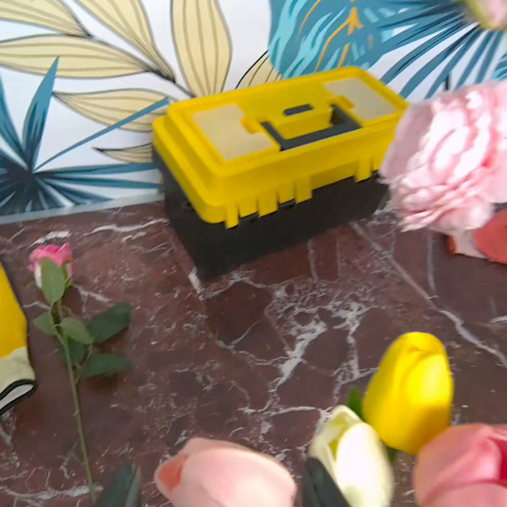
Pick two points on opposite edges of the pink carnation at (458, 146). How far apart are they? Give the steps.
True size ~ 6.2 cm
Edge pixels: (445, 92), (479, 227)
Size in the image = sqrt((479 - 445)**2 + (227 - 92)**2) = 139 px
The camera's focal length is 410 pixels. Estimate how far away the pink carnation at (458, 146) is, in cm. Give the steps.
Distance from the camera = focal length * true size / size in the image = 410 * 6.2 / 139 = 18.3 cm
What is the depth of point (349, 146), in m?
0.521
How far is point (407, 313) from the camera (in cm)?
58.1
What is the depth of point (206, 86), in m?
0.608
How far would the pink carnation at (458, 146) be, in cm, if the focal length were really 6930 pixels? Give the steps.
Distance from the camera = focal length * true size / size in the image = 6930 * 6.2 / 139 = 309.1 cm
